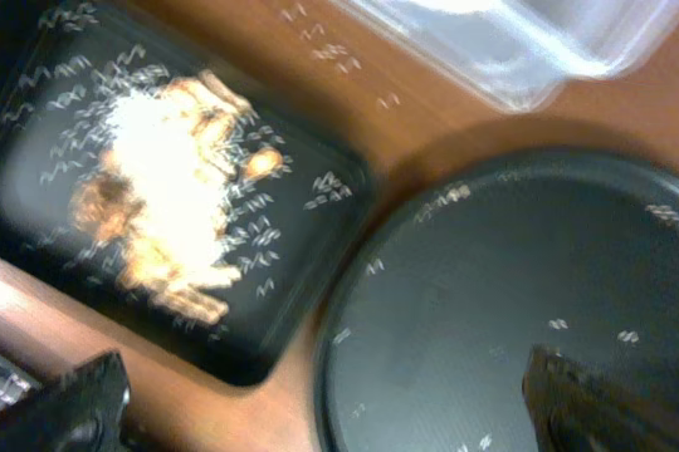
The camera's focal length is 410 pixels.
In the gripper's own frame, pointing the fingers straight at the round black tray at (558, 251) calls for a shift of 18 centimeters to the right and 8 centimeters down.
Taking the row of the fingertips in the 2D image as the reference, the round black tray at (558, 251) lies above it.
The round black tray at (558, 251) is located 28 centimeters from the end effector's fingertips.
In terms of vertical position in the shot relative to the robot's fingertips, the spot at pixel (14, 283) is further up.
